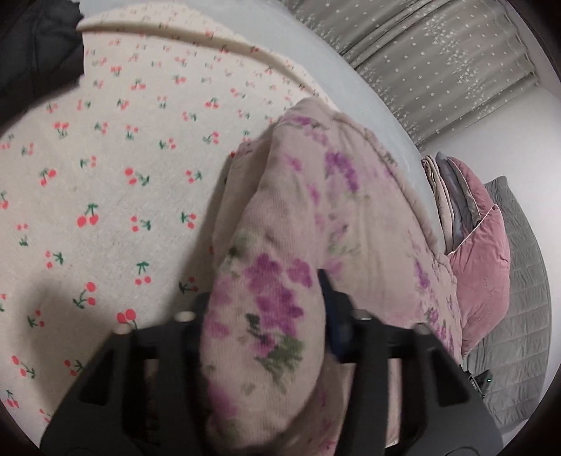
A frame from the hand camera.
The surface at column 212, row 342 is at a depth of 6.2 cm.
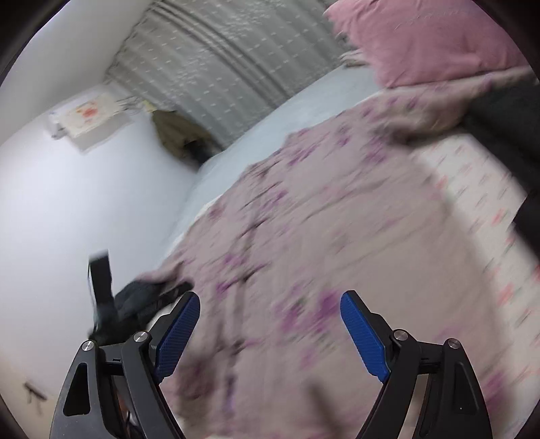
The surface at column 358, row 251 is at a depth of 19.7 cm.
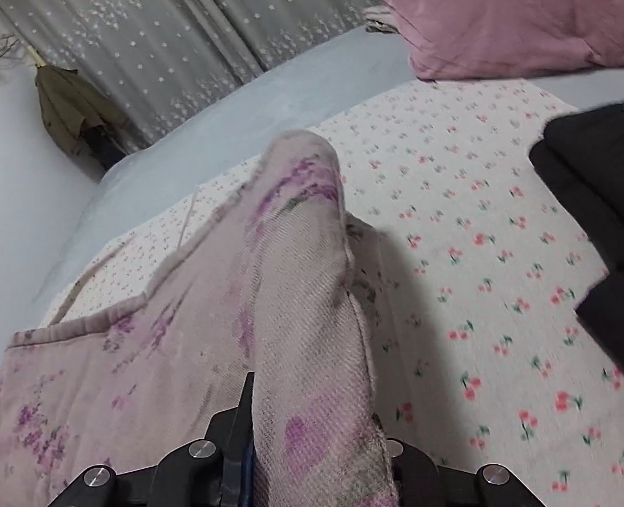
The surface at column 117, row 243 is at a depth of 70.0 cm.
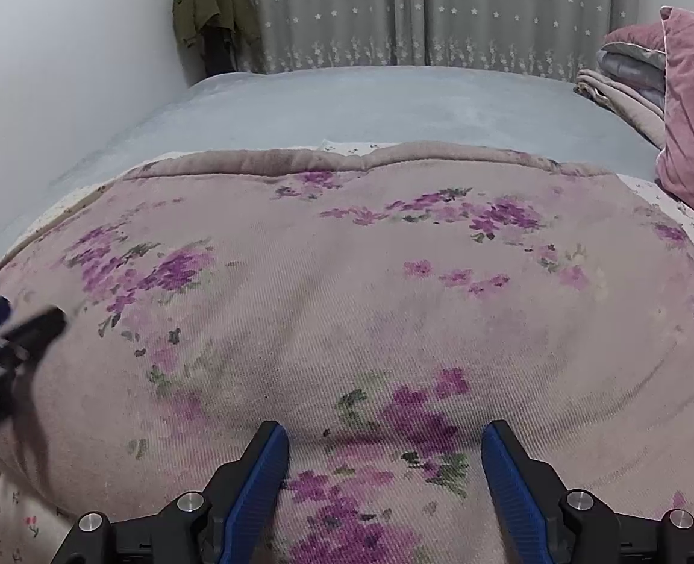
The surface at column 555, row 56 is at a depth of 166.1 cm.
